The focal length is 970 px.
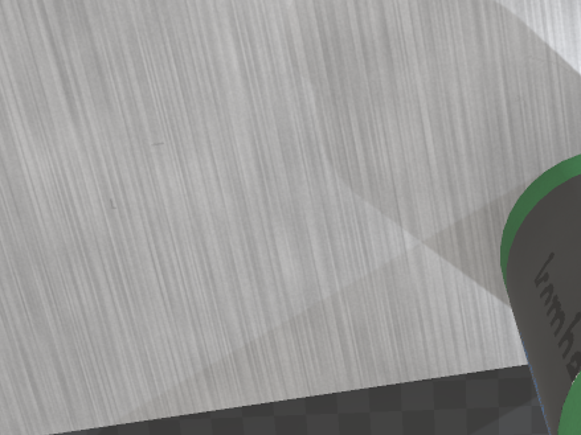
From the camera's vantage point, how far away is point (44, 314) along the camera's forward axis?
297 mm

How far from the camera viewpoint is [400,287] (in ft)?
0.933

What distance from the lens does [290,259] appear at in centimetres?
28.4

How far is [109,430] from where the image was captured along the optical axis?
1.025 feet

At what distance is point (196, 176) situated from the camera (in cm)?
27.8

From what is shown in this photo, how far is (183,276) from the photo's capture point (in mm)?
289

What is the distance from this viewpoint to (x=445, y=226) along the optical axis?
27.7cm

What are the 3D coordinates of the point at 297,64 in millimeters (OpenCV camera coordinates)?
(2, -42, 264)

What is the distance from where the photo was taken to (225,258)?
28.6cm

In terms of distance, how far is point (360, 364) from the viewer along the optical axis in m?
0.294
